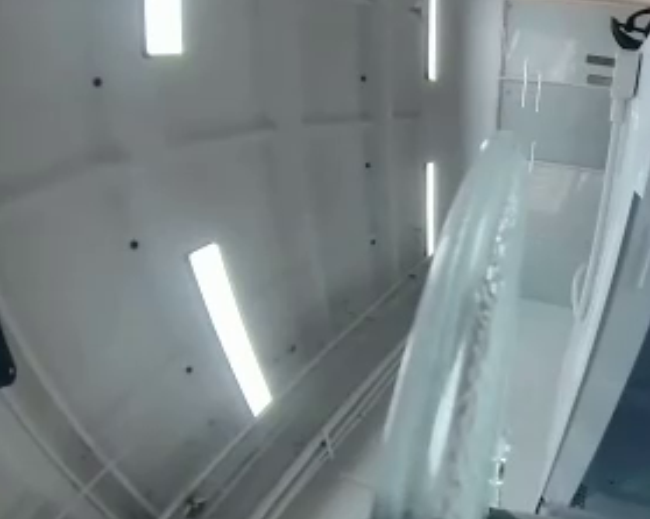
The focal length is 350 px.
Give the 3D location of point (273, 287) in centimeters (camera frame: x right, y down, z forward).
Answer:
(-45.8, 24.0, 331.6)

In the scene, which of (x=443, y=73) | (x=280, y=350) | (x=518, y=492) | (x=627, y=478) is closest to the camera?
(x=627, y=478)

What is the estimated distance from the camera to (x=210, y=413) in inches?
112.23

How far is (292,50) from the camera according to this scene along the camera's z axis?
3109 mm

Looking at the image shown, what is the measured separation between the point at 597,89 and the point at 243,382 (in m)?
4.335

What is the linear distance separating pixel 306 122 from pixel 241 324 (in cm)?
208.0

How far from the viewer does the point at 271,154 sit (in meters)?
3.179

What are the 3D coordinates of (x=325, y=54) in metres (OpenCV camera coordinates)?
(-0.105, -1.938, 3.398)

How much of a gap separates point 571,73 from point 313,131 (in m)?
2.819

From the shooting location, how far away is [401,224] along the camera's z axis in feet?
15.041

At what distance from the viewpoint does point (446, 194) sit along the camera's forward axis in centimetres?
470.8

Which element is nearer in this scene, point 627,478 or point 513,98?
point 627,478

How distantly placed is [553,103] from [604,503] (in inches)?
173.25

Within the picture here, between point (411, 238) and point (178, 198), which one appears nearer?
point (178, 198)

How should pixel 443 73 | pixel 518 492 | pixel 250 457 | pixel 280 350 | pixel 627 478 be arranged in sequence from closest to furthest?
pixel 627 478 → pixel 518 492 → pixel 250 457 → pixel 280 350 → pixel 443 73

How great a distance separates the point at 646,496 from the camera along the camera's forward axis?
20.5 centimetres

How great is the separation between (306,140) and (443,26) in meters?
2.398

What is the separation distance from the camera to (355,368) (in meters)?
3.485

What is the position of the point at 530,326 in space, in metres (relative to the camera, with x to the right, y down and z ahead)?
(2.456, 0.767, 3.753)

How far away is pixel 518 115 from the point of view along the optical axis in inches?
147.26

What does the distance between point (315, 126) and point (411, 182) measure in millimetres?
1613

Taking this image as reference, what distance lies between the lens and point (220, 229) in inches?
113.87
